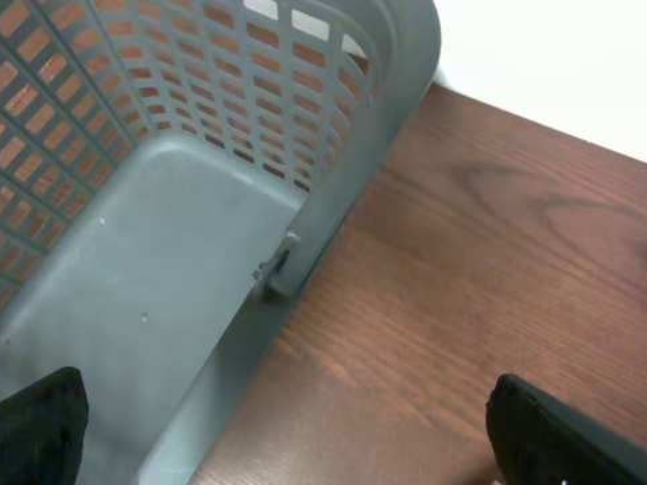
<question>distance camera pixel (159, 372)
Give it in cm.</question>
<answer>39.9</answer>
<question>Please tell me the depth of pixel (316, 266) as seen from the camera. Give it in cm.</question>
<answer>16.3</answer>
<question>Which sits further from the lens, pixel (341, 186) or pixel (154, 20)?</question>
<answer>pixel (154, 20)</answer>
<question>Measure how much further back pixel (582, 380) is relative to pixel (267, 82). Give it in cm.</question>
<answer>8.8</answer>
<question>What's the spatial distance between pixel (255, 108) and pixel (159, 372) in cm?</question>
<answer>25.5</answer>
